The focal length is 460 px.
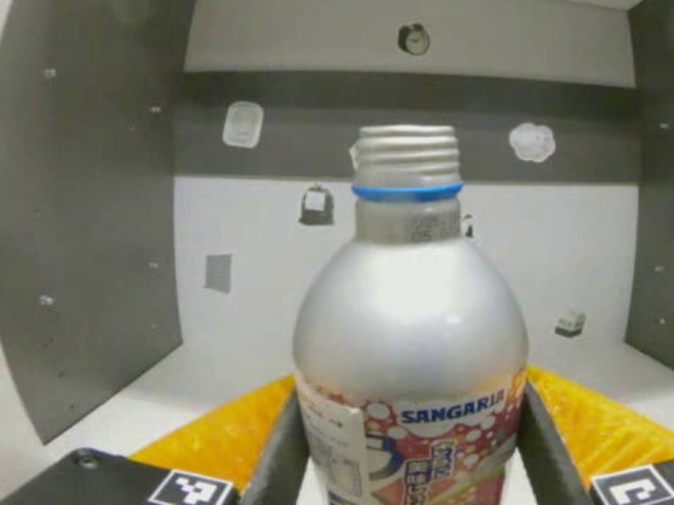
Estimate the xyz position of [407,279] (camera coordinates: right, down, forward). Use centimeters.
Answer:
(1.5, 0.7, 10.0)

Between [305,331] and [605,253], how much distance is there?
42.0 centimetres

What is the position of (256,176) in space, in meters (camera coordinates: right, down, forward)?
(-0.080, -0.082, 0.434)

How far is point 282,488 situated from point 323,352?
4.8cm

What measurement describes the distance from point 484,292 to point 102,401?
339mm

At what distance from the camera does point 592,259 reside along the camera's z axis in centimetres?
42.0

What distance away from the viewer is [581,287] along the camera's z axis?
427mm

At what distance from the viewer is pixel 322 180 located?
430 mm

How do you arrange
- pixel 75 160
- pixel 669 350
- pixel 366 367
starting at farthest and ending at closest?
pixel 669 350, pixel 75 160, pixel 366 367

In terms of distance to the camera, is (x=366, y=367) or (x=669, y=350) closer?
(x=366, y=367)

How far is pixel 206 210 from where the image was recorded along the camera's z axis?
0.445 metres

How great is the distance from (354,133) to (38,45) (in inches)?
11.65

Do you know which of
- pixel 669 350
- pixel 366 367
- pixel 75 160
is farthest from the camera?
pixel 669 350

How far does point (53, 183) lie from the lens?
25.4 centimetres

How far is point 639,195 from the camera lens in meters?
0.399

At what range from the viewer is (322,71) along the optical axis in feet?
1.340

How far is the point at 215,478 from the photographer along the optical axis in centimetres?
9.2

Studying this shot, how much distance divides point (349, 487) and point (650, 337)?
1.376 ft

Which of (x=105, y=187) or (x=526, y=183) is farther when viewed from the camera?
(x=526, y=183)

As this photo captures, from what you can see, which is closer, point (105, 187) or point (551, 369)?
point (105, 187)

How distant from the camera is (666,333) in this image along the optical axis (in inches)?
13.98

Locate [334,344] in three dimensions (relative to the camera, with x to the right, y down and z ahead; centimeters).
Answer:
(-0.1, 2.4, 10.1)

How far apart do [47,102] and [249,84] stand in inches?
8.95
